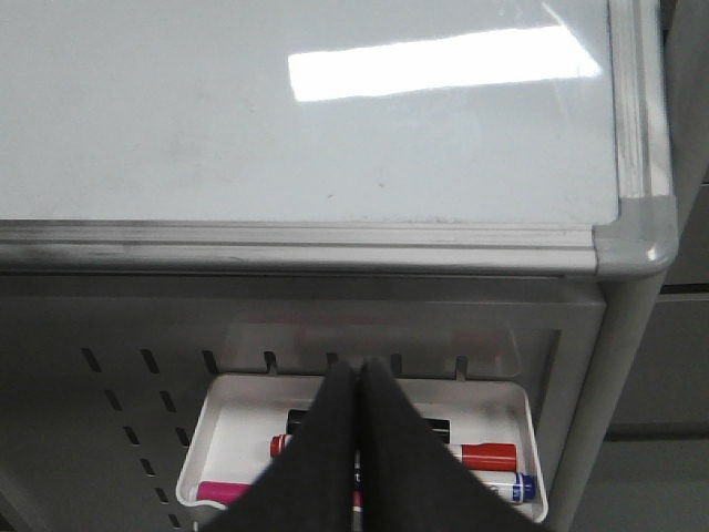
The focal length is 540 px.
<question>Determine the left-right offset of the white tray at (227, 401) from the fingertips. A rough figure will do.</question>
<answer>8 centimetres left</answer>
<question>What's the remaining forward stroke to the white tray at (227, 401)? A rough figure will do.</question>
<answer>20 centimetres</answer>
